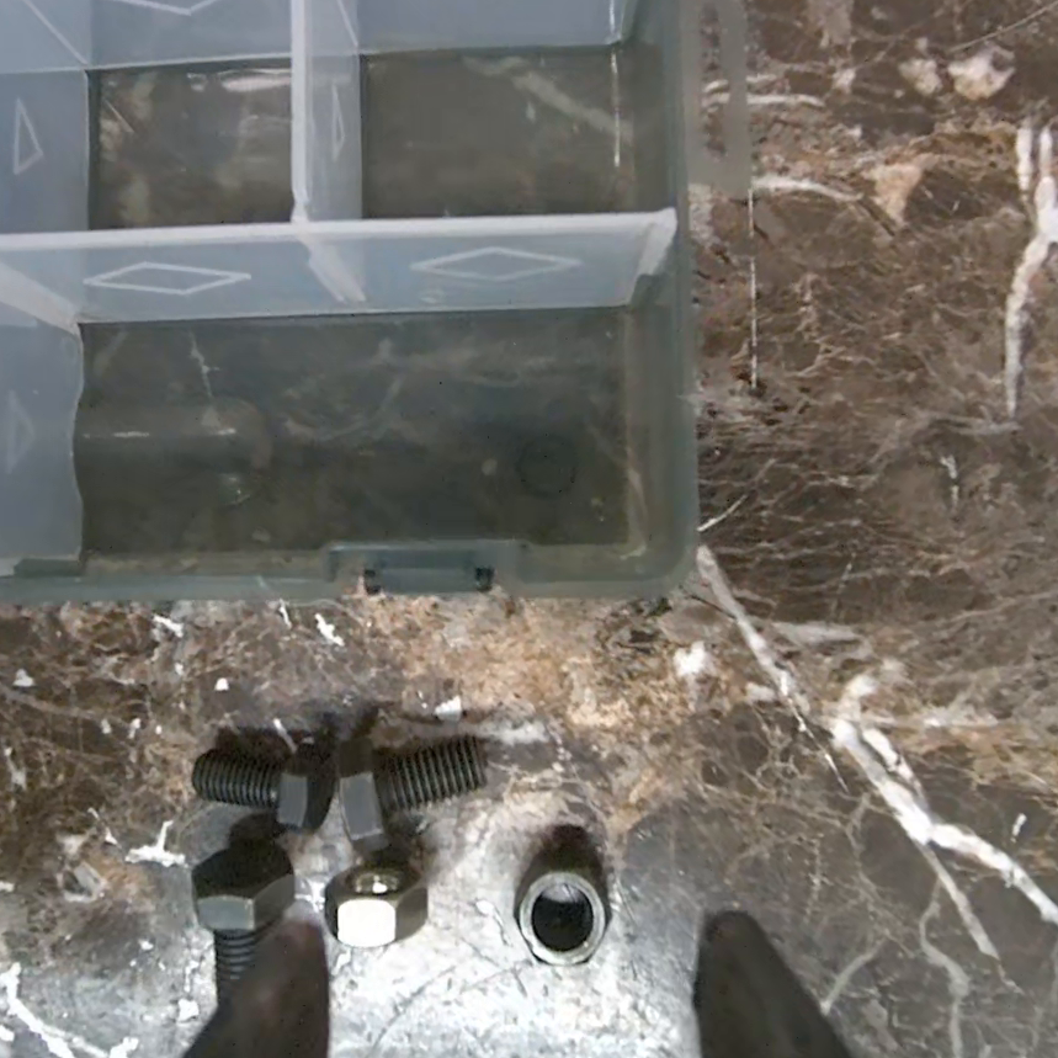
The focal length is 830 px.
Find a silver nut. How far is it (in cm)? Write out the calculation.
Pixel: (372, 893)
Opposite edges: (324, 905), (426, 905)
Apparent size = 426 - 324 = 102 px
Physical size ≈ 2.3 cm
Distance from the camera = focal length · physical size / apparent size = 830 · 2.3 / 102 = 18.7 cm
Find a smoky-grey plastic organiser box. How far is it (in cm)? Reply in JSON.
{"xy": [265, 411], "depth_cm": 21.5}
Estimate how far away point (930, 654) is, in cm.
20.7
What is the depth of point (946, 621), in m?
0.207
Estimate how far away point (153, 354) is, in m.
0.216
